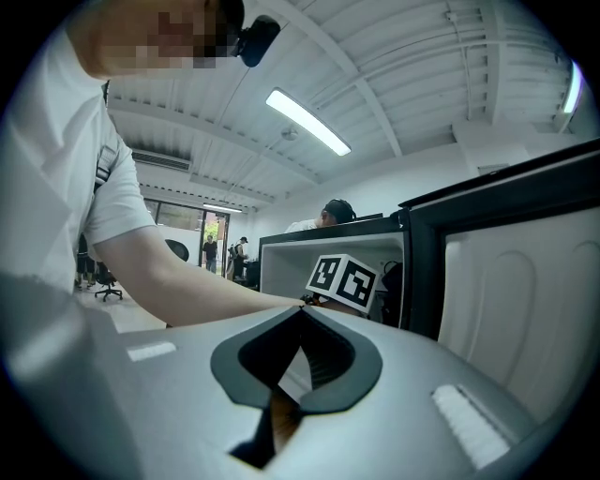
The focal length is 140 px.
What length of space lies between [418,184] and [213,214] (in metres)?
4.995

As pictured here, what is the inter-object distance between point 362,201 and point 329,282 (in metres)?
2.476

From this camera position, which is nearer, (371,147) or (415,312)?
(415,312)

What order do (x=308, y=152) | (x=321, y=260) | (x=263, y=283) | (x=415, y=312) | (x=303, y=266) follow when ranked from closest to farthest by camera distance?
1. (x=415, y=312)
2. (x=321, y=260)
3. (x=263, y=283)
4. (x=303, y=266)
5. (x=308, y=152)

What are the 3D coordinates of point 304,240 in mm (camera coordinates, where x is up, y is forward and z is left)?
(-7, 280, -4)

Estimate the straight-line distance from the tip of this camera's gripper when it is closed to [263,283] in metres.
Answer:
0.333

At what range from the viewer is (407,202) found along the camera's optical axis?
11.0 centimetres

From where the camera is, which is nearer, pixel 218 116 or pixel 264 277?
pixel 264 277

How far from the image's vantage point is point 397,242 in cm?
16.2

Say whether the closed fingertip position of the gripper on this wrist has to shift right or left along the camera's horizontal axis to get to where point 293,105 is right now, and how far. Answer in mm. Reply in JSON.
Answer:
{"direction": "left", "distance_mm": 72}

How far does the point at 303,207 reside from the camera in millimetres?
3365

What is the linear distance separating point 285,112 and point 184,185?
144.47 inches

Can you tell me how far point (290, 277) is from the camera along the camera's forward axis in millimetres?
472

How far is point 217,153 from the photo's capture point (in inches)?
88.21

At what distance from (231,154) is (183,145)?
0.941 meters

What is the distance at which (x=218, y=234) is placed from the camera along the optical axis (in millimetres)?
4014

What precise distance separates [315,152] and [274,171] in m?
1.064

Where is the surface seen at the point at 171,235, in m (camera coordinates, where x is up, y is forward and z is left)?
(0.036, 3.356, 3.952)

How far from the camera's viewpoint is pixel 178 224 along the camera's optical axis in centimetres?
346.9

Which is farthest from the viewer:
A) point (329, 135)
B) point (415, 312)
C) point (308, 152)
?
point (308, 152)

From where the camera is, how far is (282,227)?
380.7 centimetres

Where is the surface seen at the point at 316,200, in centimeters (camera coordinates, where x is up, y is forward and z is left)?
(83.2, 312.4, -31.7)

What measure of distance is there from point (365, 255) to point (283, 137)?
176.4 cm

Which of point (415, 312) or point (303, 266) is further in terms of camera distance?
point (303, 266)

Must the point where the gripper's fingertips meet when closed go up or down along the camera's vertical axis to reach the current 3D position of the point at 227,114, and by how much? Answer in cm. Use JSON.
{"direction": "up", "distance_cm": 171.3}

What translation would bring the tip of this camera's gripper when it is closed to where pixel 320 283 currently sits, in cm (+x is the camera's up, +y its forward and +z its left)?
(-1.5, 9.3, -3.3)

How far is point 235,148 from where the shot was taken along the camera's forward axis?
217.4 cm
